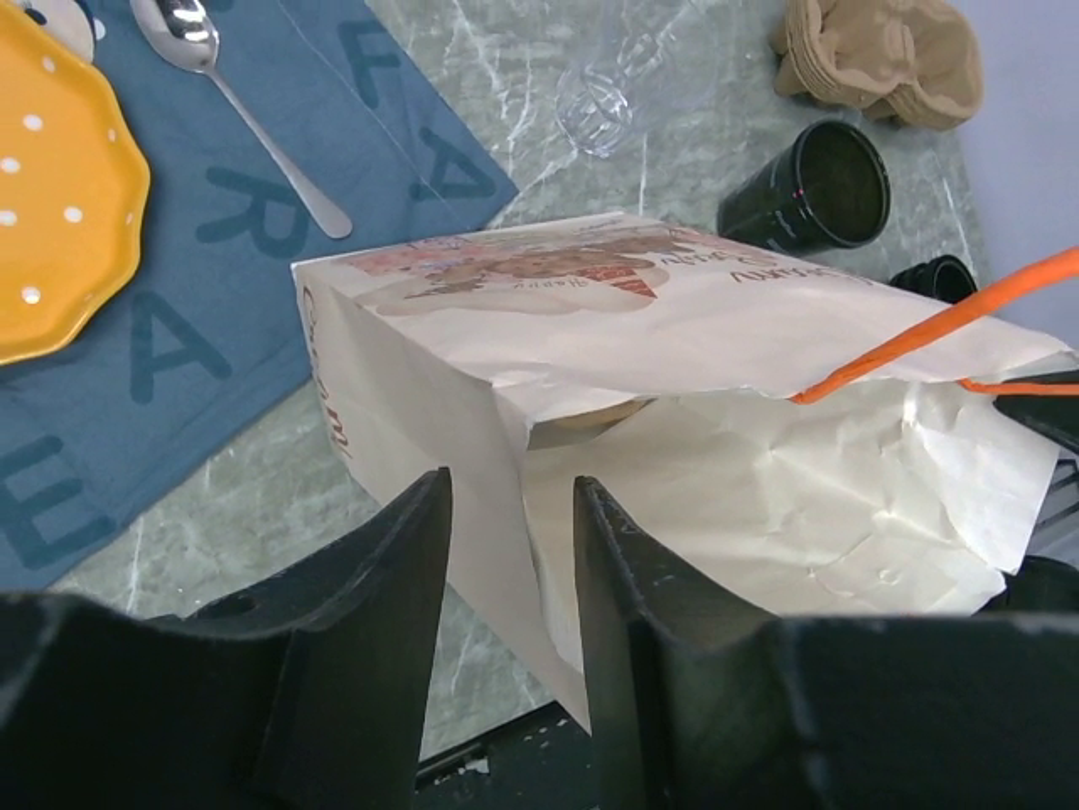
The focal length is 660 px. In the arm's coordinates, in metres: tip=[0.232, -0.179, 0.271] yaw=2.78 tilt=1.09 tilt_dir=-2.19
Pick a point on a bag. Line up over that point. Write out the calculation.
Bag: pixel (874, 488)
Spot straight below the gripper: (332, 499)
Error right in the picture ≈ 0.186 m
Error up in the picture ≈ 0.005 m
Picture right, in the arm's axes = (cos(yaw), sin(yaw)) = (cos(2.78), sin(2.78)) = (-0.935, 0.354)
Picture up, in the arm's axes = (-sin(yaw), cos(yaw)) = (-0.354, -0.935)
Move = error right × picture right + error up × picture up = 0.186 × (-0.935, 0.354) + 0.005 × (-0.354, -0.935) = (-0.176, 0.061) m
Target = tip + move = (0.232, -0.179) + (-0.176, 0.061) = (0.056, -0.118) m
Length of the move = √((-0.176)² + 0.061²) = 0.186 m
Already lined up (within 0.02 m)? 0.186 ≥ 0.02, so no
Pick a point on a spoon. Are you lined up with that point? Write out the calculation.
Spoon: pixel (177, 29)
Spot straight below the gripper: (332, 499)
Error right in the picture ≈ -0.101 m
Error up in the picture ≈ 0.249 m
Picture right, in the arm's axes = (cos(yaw), sin(yaw)) = (cos(2.78), sin(2.78)) = (-0.935, 0.354)
Picture up, in the arm's axes = (-sin(yaw), cos(yaw)) = (-0.354, -0.935)
Move = error right × picture right + error up × picture up = -0.101 × (-0.935, 0.354) + 0.249 × (-0.354, -0.935) = (0.006, -0.269) m
Target = tip + move = (0.232, -0.179) + (0.006, -0.269) = (0.238, -0.448) m
Length of the move = √(0.006² + (-0.269)²) = 0.269 m
Lined up (within 0.02 m)? 0.269 ≥ 0.02, so no
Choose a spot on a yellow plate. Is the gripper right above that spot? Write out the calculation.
Yellow plate: pixel (73, 164)
Spot straight below the gripper: (332, 499)
Error right in the picture ≈ -0.142 m
Error up in the picture ≈ 0.166 m
Picture right, in the arm's axes = (cos(yaw), sin(yaw)) = (cos(2.78), sin(2.78)) = (-0.935, 0.354)
Picture up, in the arm's axes = (-sin(yaw), cos(yaw)) = (-0.354, -0.935)
Move = error right × picture right + error up × picture up = -0.142 × (-0.935, 0.354) + 0.166 × (-0.354, -0.935) = (0.074, -0.205) m
Target = tip + move = (0.232, -0.179) + (0.074, -0.205) = (0.306, -0.384) m
Length of the move = √(0.074² + (-0.205)²) = 0.218 m
Lined up (within 0.02 m)? 0.218 ≥ 0.02, so no
